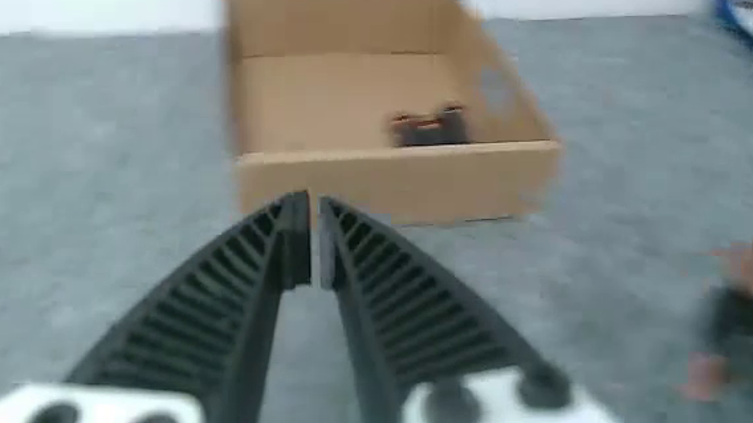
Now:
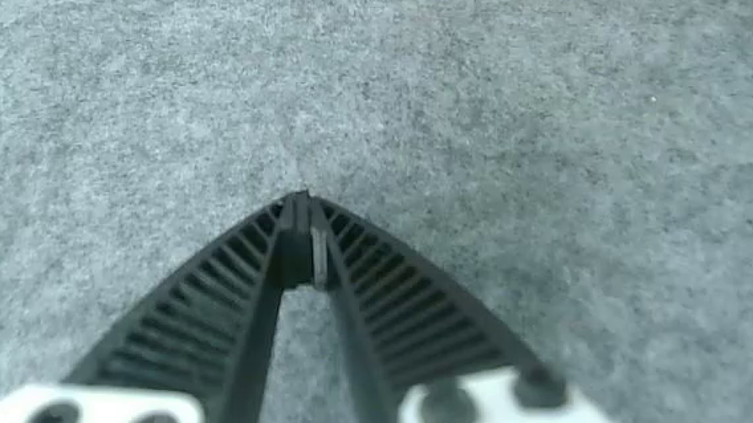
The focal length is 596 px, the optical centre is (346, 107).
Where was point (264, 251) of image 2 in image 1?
on the gripper
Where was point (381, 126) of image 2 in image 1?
hidden
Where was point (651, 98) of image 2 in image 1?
hidden
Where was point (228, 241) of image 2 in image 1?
on the gripper
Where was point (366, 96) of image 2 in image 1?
hidden
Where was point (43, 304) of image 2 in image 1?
out of view
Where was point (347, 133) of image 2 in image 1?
hidden
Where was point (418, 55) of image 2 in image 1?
hidden
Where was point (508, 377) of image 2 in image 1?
on the gripper
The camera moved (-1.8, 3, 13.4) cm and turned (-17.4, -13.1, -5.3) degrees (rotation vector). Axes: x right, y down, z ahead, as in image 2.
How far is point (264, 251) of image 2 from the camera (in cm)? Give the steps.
In image 1: it moves with the camera, so can't triangulate
Depth by eye ≈ 11.3 cm
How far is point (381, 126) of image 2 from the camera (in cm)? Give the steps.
In image 1: hidden, so can't triangulate
Depth by eye ≈ 19.5 cm
